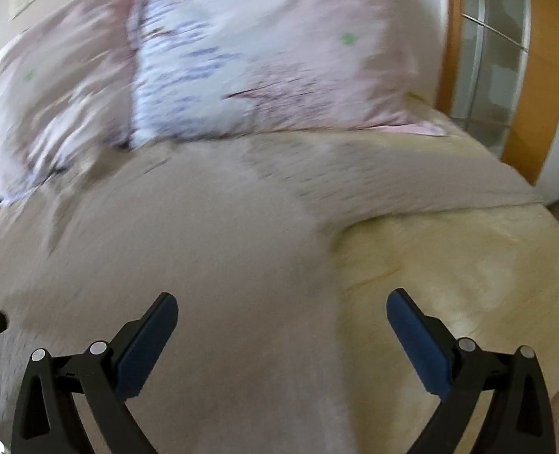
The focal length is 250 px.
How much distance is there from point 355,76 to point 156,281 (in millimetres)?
314

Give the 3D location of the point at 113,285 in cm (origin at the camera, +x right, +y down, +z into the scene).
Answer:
(-12.9, 4.6, 16.2)

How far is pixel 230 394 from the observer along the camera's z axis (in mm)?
109

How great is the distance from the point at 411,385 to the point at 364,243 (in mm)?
110

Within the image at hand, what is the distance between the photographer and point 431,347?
66mm

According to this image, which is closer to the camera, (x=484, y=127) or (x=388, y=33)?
(x=388, y=33)

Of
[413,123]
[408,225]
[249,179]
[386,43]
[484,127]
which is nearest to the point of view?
[408,225]

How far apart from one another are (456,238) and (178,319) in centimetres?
22.6

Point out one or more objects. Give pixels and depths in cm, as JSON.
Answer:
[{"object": "yellow bedspread", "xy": [467, 274], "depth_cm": 15.3}]

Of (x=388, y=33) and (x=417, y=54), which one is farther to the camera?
(x=417, y=54)

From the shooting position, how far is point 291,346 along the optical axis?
0.415 feet

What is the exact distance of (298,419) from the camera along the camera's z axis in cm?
9.7

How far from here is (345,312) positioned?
0.484ft

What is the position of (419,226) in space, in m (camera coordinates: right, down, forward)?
(0.120, 0.000, 0.193)

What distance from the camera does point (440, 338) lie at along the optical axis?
6.6 centimetres

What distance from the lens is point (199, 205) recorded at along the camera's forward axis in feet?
0.723

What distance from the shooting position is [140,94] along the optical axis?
0.281 metres

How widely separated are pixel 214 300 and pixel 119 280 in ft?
0.277
